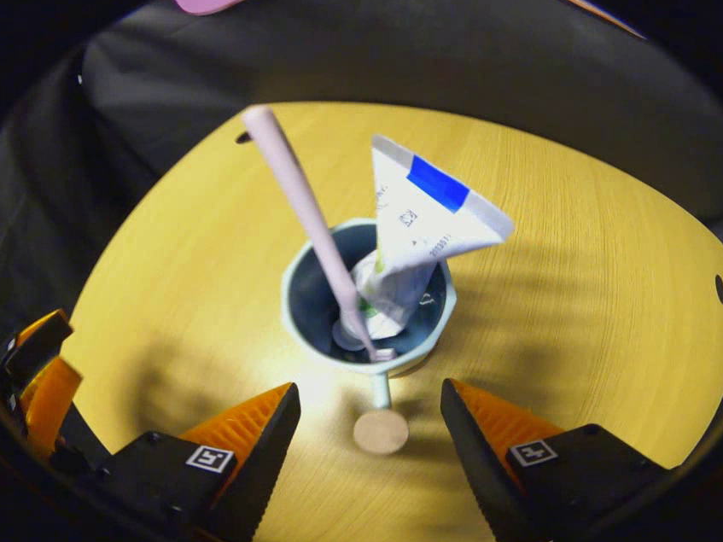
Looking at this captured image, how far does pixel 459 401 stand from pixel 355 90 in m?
0.563

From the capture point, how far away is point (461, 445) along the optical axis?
9.3 cm

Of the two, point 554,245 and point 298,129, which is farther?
point 298,129

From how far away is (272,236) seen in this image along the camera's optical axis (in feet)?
1.040

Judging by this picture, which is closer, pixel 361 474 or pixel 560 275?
pixel 361 474

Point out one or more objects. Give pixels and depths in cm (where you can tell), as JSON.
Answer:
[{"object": "desktop", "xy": [591, 305], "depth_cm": 20.8}, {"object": "toothbrush", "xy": [300, 194]}, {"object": "round knob", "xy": [381, 432]}, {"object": "cup", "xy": [313, 296]}]

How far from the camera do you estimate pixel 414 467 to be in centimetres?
17.3

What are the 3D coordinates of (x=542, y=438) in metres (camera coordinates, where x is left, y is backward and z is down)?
(-0.066, -0.067, 0.068)

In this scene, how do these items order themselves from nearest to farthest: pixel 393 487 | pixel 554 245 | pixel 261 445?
pixel 261 445 → pixel 393 487 → pixel 554 245

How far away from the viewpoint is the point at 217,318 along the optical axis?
0.910ft

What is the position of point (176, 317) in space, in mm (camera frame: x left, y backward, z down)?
(233, -288, 63)

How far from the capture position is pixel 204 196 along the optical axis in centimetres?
39.3

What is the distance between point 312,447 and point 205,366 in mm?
150

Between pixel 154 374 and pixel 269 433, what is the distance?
293mm

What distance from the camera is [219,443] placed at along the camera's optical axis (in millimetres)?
74

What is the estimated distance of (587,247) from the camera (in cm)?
23.9

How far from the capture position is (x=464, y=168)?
1.077 feet

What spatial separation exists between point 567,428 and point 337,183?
407 millimetres
